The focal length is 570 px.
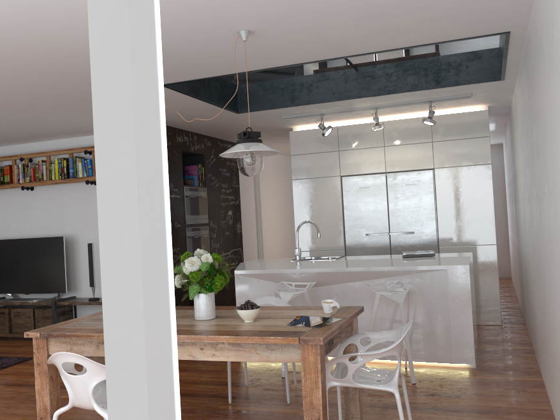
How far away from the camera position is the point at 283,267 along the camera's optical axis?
531 centimetres

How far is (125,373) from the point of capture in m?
1.01

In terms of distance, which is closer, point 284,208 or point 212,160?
point 212,160

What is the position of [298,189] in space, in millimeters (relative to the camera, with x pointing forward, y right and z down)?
(7175, 231, -263)

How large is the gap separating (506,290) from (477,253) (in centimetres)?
293

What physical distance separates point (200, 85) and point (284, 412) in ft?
9.92

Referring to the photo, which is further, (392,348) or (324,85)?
(324,85)

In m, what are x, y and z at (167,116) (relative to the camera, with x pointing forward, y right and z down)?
(6.11, -1.21, -1.01)

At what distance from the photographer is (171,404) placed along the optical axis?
1.07 metres

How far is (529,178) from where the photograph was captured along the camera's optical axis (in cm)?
438

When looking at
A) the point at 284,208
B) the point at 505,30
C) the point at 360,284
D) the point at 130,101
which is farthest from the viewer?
the point at 284,208

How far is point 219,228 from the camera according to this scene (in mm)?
7792

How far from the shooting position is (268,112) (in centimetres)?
616

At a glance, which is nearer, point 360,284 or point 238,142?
point 238,142

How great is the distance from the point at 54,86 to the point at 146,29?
3921mm

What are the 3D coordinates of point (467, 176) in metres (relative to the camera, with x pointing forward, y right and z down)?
(6.46, 2.16, -0.38)

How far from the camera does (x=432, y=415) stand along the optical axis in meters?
3.68

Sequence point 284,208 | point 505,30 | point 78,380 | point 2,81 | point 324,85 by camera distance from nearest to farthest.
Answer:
1. point 78,380
2. point 505,30
3. point 2,81
4. point 324,85
5. point 284,208

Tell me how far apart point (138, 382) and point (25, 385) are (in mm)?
4655

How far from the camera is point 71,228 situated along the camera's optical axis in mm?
7209

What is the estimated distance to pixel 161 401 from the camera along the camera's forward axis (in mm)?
1035

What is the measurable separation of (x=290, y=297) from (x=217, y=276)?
4.83ft

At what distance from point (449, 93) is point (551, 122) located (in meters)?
3.08
